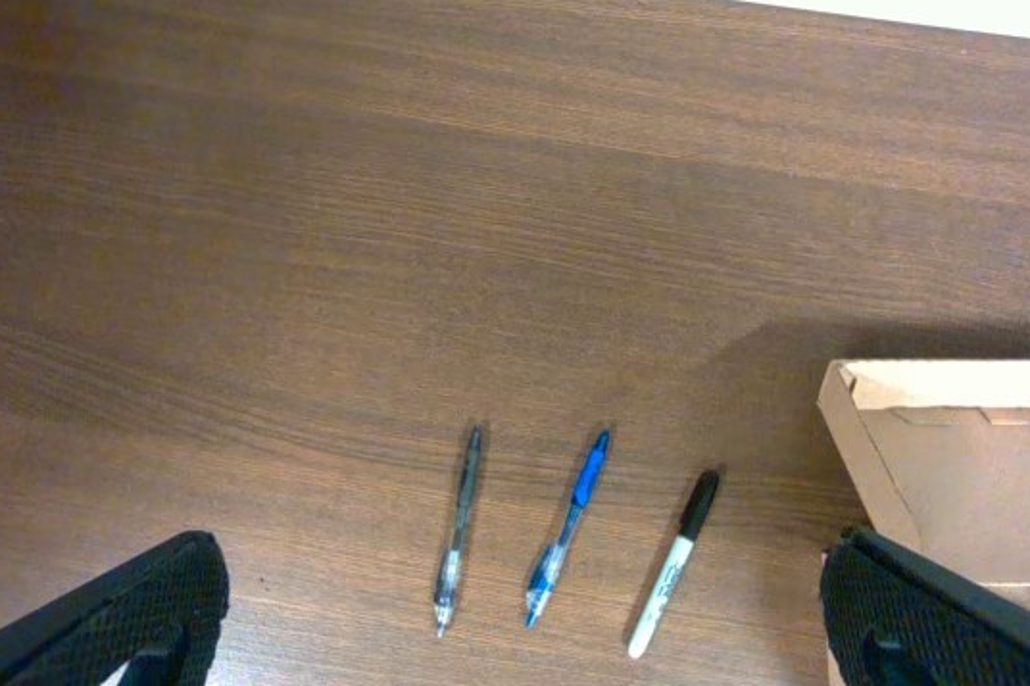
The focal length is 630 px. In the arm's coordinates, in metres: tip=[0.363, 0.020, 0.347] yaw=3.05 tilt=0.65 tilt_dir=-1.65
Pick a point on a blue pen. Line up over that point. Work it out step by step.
Blue pen: pixel (544, 577)
Where the gripper would land: (536, 487)
Gap right in the picture ≈ 0.006 m
Gap up in the picture ≈ -0.062 m
Picture right, in the arm's axes = (cos(yaw), sin(yaw)) = (cos(3.05), sin(3.05)) = (-0.996, 0.091)
Picture up, in the arm's axes = (-sin(yaw), cos(yaw)) = (-0.091, -0.996)
Move = gap right × picture right + gap up × picture up = 0.006 × (-0.996, 0.091) + (-0.062) × (-0.091, -0.996) = (0.000, 0.062) m
Target = tip + move = (0.363, 0.020) + (0.000, 0.062) = (0.363, 0.082) m
Length of the move = √(0.000² + 0.062²) = 0.062 m
Already lined up (within 0.02 m)? 0.062 ≥ 0.02, so no
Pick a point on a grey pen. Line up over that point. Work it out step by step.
Grey pen: pixel (450, 562)
Where the gripper would land: (536, 487)
Gap right in the picture ≈ -0.061 m
Gap up in the picture ≈ -0.052 m
Picture right, in the arm's axes = (cos(yaw), sin(yaw)) = (cos(3.05), sin(3.05)) = (-0.996, 0.091)
Picture up, in the arm's axes = (-sin(yaw), cos(yaw)) = (-0.091, -0.996)
Move = gap right × picture right + gap up × picture up = -0.061 × (-0.996, 0.091) + (-0.052) × (-0.091, -0.996) = (0.065, 0.046) m
Target = tip + move = (0.363, 0.020) + (0.065, 0.046) = (0.428, 0.066) m
Length of the move = √(0.065² + 0.046²) = 0.080 m
Already lined up (within 0.02 m)? 0.080 ≥ 0.02, so no
